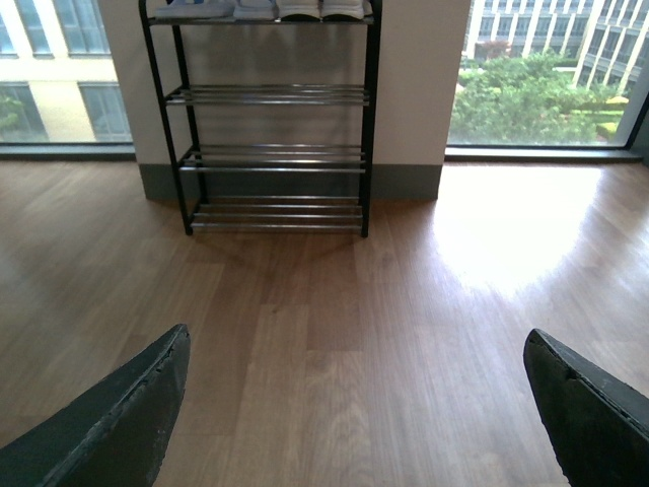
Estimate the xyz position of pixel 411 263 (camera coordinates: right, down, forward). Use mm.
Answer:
(221, 38, 1034)

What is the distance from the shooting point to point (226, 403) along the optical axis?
677mm

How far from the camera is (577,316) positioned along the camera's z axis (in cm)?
85.8

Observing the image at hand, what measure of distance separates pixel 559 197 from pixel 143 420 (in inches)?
61.54

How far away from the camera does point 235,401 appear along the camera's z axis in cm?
67.9

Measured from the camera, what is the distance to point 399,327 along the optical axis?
83.1cm

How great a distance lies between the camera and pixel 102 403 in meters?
0.069

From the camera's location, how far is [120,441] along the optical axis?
0.229 feet

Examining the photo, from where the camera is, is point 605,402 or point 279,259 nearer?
point 605,402

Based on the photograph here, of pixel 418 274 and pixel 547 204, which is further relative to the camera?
pixel 547 204

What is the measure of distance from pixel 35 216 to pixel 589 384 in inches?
58.93

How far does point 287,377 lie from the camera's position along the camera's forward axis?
2.367 ft

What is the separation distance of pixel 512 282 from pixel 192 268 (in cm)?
78.2

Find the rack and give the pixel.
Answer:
(275, 133)

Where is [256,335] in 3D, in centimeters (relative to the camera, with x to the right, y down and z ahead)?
(-13.8, 17.4, 80.8)

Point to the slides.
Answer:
(218,9)

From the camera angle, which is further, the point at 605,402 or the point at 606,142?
the point at 606,142

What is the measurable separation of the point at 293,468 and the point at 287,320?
0.314m

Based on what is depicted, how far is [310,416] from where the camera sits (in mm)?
656
